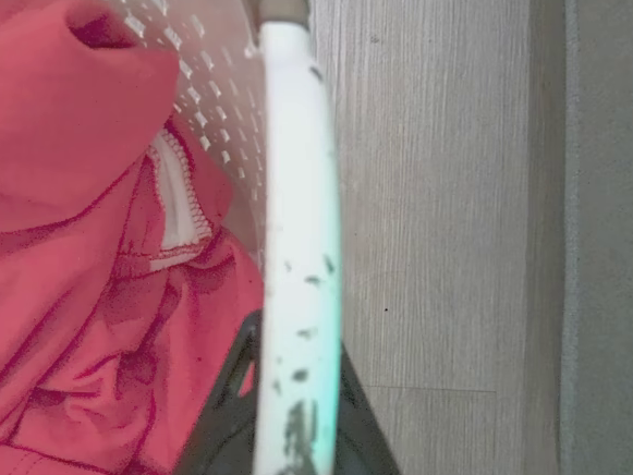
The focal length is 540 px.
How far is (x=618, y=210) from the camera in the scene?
0.236 metres

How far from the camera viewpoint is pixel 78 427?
0.180m

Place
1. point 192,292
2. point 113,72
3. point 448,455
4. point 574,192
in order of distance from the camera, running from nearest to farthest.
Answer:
point 113,72
point 192,292
point 574,192
point 448,455

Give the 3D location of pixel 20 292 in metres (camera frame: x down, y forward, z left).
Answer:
(0.017, 0.164, 0.094)

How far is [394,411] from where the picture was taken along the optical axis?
41.0 cm

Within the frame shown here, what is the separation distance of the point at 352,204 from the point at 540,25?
202 mm

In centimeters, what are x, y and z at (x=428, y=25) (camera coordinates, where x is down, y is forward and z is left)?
(-16.8, 43.2, -8.8)

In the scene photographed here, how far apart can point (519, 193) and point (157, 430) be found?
0.332 metres

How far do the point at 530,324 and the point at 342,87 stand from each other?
230 mm

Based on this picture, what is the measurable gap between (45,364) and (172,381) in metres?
0.043

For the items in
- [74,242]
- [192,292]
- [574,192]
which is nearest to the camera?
[74,242]

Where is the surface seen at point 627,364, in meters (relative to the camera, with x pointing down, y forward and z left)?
(0.053, 0.234, -0.130)

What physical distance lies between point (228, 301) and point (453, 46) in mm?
322

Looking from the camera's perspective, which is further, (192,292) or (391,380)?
(391,380)

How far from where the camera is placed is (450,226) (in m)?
0.421

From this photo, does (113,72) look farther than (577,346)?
No

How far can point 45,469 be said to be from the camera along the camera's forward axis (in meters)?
0.174

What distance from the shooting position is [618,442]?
240mm

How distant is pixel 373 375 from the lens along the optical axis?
1.350 ft

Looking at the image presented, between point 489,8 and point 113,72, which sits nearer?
point 113,72

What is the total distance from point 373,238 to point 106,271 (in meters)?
0.272

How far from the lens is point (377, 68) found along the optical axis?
43.0 centimetres

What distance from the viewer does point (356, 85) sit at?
0.430 metres
